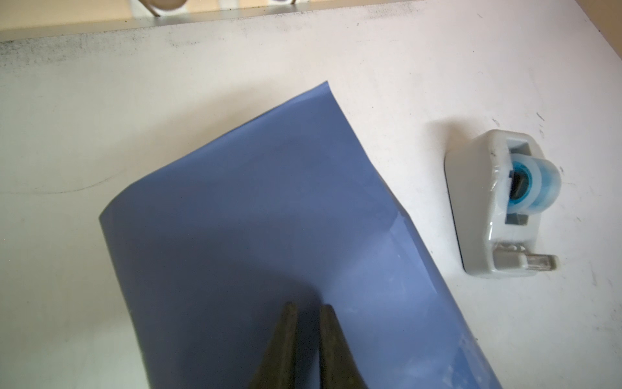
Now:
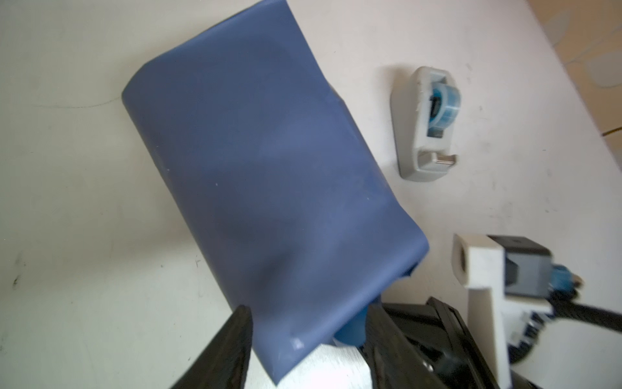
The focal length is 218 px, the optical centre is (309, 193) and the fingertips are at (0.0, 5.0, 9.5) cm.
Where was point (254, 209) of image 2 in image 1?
out of view
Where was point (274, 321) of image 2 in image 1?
out of view
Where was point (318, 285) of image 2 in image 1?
out of view
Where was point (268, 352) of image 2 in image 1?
out of view
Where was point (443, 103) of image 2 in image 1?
[533, 183]
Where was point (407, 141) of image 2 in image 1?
[476, 230]
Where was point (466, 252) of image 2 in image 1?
out of view
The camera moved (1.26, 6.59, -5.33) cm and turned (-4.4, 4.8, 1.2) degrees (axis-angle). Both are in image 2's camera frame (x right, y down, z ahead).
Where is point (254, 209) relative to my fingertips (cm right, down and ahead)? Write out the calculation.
Match in image 1: out of view, so can't triangulate
Depth ≈ 14.5 cm
Right of the camera = (x − centre x) × depth / focal length = (254 − 309) × 14.5 / 218 = -3.7 cm
Down from the camera = (y − centre y) × depth / focal length = (209 − 193) × 14.5 / 218 = 1.1 cm
Offset = (right, down, depth) − fingertips = (-3.7, 1.1, 14.5) − (0.0, 5.0, 9.5) = (-3.7, -3.9, 5.0) cm
Between the fingers? no
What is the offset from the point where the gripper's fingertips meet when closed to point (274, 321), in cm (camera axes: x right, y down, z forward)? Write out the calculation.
Match in image 1: out of view, so can't triangulate
Depth ≈ 13.4 cm
Right of the camera ≈ -2.2 cm
Down from the camera ≈ 7.4 cm
Offset = (right, down, depth) − fingertips = (-2.2, 7.4, 13.4) − (0.0, 5.0, 9.5) = (-2.2, 2.4, 3.9) cm
Between the fingers? no
